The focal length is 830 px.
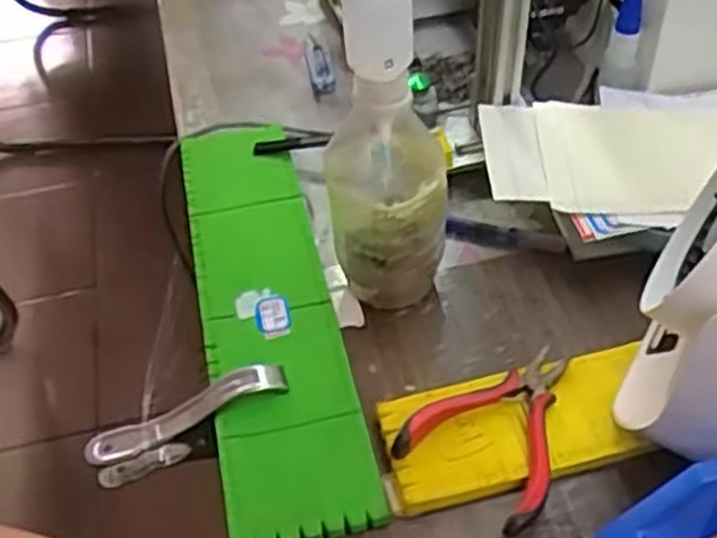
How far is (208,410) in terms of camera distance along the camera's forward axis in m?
0.49

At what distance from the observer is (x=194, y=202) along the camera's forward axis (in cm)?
62.8

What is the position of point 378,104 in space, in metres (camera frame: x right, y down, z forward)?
(0.012, -0.091, 0.456)

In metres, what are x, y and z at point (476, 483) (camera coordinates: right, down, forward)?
(0.064, 0.115, 0.447)

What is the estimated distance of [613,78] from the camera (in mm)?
626

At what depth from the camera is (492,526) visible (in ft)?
1.43

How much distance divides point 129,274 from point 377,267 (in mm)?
1361

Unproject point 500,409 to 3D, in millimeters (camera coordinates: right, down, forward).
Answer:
(81, 80, 469)

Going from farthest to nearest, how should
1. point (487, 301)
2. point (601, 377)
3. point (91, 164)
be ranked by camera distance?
point (91, 164)
point (487, 301)
point (601, 377)

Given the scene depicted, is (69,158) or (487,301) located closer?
(487,301)

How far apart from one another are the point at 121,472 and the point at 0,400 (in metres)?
1.29

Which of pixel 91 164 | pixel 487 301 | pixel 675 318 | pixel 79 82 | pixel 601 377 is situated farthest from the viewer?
pixel 79 82

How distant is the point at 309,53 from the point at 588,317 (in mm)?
387

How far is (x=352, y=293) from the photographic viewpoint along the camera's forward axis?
1.847ft

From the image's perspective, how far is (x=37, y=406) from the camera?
66.55 inches

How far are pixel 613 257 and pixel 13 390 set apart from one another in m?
1.41

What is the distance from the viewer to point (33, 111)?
2.44 metres

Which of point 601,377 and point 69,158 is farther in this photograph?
point 69,158

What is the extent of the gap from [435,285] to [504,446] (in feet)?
0.44

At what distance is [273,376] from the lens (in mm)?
489

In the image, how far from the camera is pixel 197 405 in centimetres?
49.0

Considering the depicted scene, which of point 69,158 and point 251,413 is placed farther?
point 69,158

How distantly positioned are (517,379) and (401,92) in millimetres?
176
